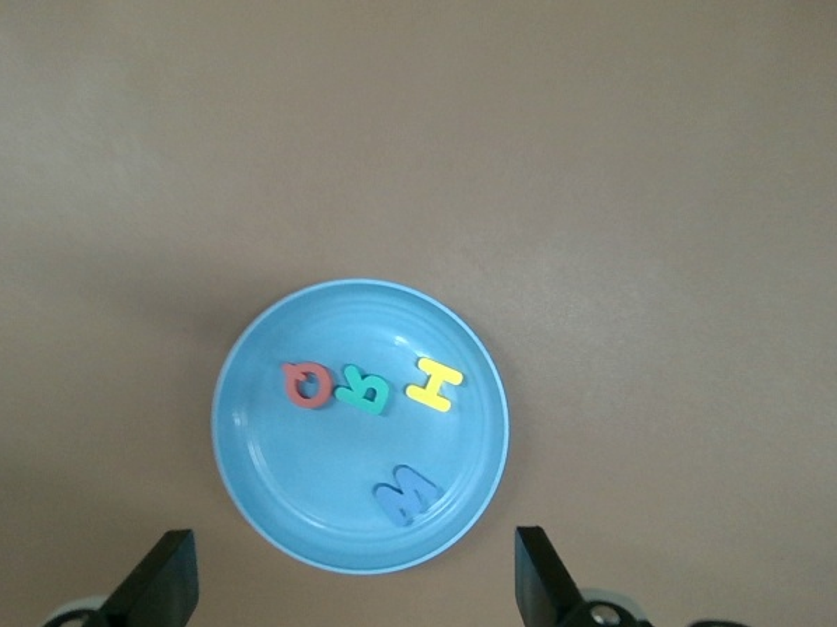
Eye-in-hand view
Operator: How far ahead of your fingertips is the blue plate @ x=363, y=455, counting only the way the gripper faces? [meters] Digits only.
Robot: 0.210
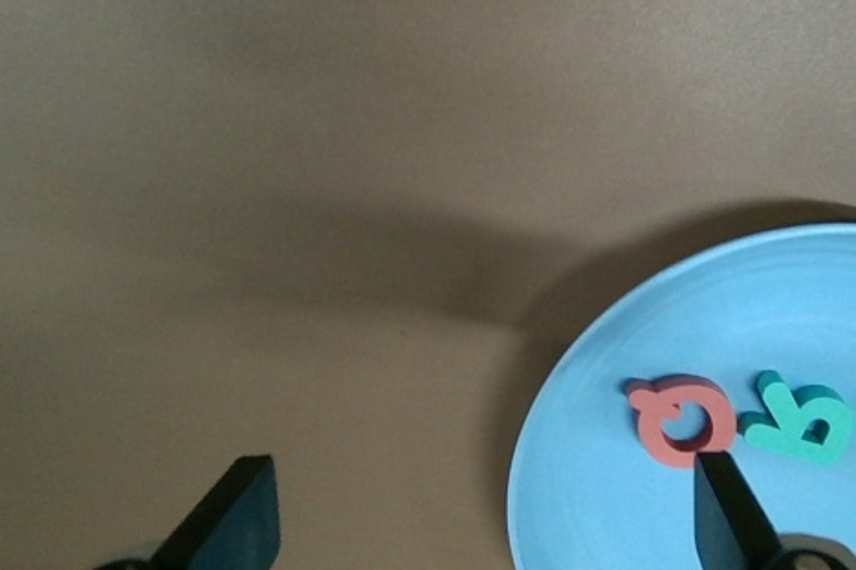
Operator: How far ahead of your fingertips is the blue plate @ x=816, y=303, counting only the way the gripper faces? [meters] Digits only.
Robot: 0.067
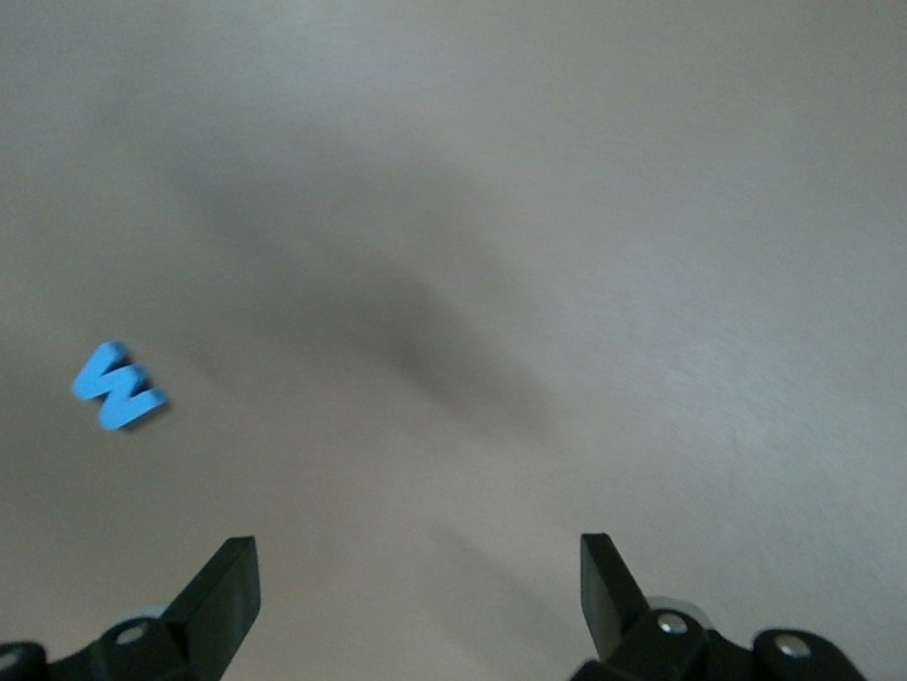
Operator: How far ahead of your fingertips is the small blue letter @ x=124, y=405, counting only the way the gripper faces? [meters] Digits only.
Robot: 0.102
